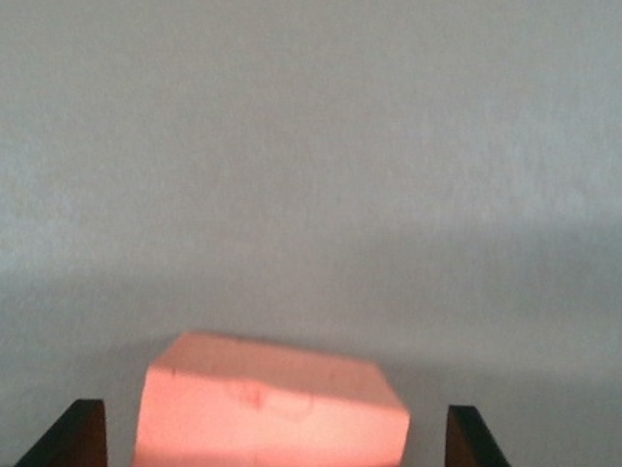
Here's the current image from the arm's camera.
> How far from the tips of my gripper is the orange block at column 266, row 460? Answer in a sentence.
Measured at the fingertips, my distance to the orange block at column 266, row 460 is 40 mm.
